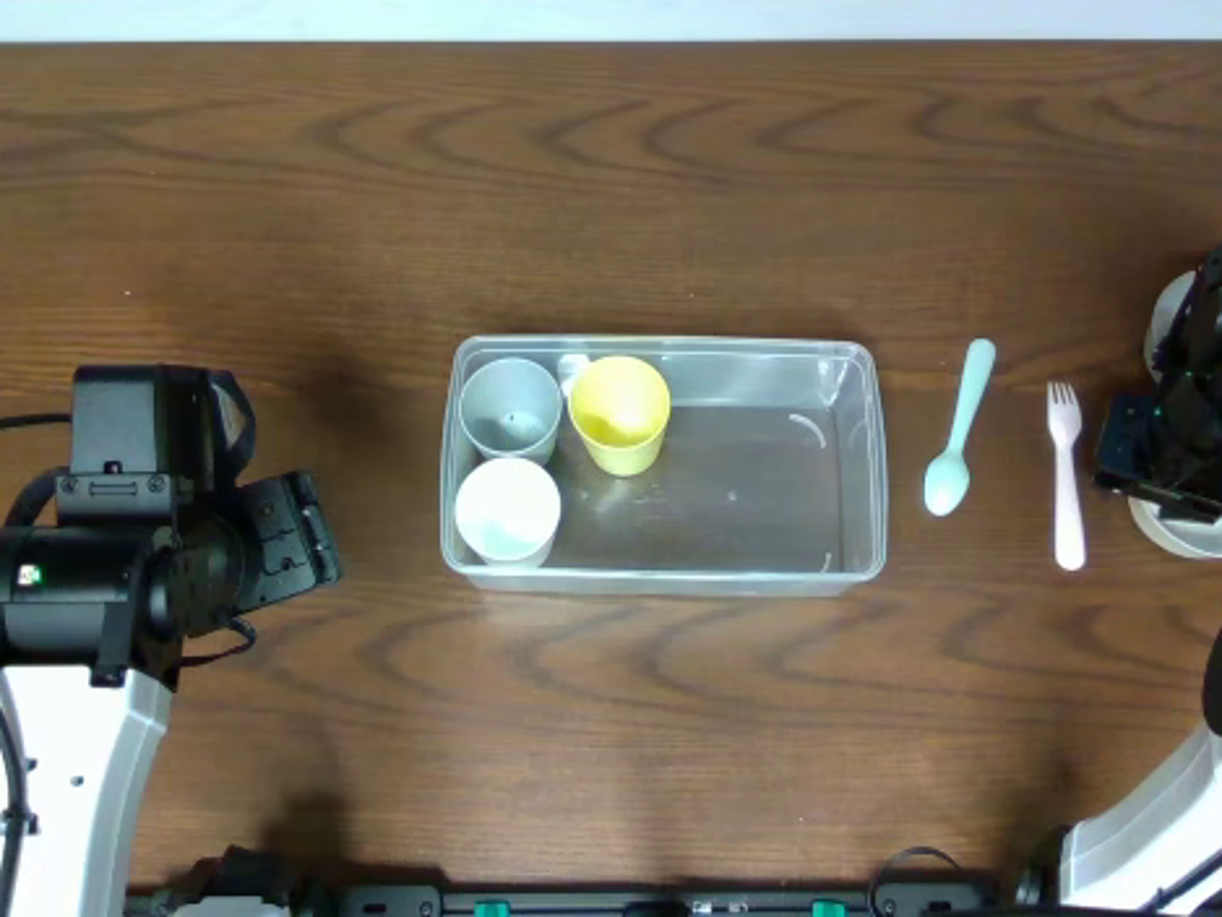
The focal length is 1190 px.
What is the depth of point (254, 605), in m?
0.64
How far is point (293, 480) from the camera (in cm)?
66.4
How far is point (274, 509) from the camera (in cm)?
63.7
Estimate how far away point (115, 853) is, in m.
0.45
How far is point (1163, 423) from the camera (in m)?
0.78
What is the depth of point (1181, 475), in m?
0.79
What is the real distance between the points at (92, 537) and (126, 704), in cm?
7.0
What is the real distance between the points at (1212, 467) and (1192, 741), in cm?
26.0
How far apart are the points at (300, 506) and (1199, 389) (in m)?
0.54
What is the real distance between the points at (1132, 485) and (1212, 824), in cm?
31.3
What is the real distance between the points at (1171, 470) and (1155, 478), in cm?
2.0
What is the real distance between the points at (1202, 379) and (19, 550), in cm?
64.1
